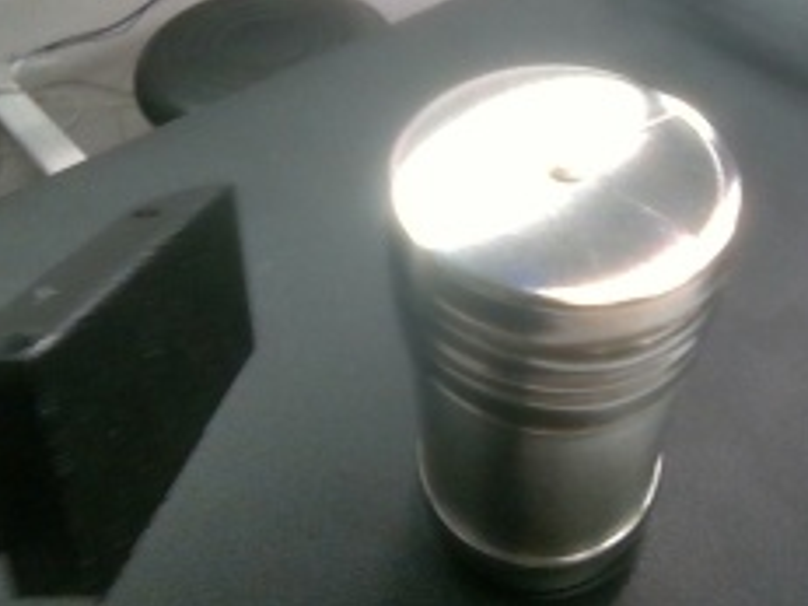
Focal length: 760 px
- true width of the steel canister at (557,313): 3.2 cm
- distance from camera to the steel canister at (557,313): 7.1 cm
